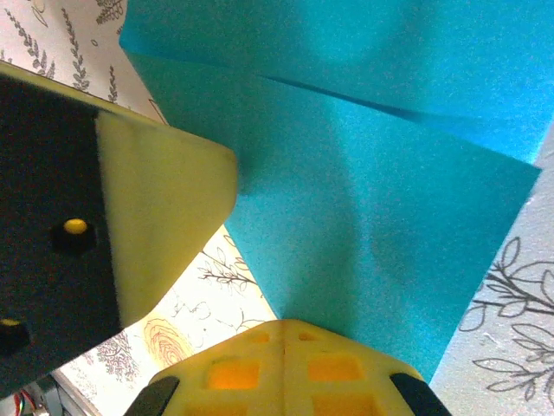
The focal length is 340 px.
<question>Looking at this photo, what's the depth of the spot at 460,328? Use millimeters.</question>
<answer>The spot at 460,328 sits about 66 millimeters away.</answer>
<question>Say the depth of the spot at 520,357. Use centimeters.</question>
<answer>Approximately 6.1 centimeters.</answer>
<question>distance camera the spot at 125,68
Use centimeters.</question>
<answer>Roughly 10.0 centimeters from the viewpoint.</answer>
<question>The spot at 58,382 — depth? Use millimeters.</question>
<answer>Roughly 273 millimeters.</answer>
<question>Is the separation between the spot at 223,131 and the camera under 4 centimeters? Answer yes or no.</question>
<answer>No</answer>
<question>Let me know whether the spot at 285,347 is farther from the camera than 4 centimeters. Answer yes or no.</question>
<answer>Yes</answer>
